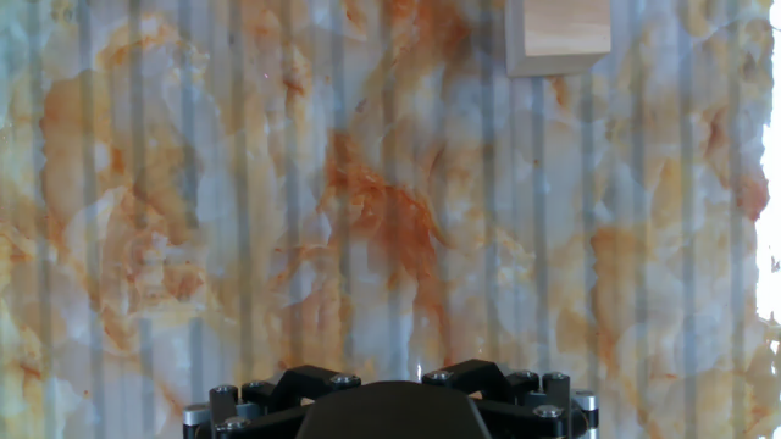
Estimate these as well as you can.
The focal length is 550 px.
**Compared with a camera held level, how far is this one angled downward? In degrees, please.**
89

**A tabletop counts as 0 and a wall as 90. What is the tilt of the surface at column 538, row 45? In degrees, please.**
5

